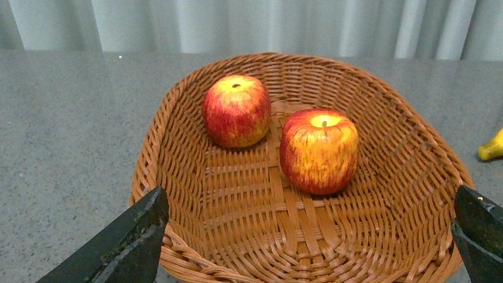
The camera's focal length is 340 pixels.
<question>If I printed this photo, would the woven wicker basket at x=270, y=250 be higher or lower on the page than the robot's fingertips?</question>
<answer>Lower.</answer>
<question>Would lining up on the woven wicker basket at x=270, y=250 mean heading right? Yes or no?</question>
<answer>No.</answer>
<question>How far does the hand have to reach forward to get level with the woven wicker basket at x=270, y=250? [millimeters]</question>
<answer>90</answer>
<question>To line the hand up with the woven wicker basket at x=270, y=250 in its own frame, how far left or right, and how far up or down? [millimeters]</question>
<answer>left: 12 / down: 138</answer>
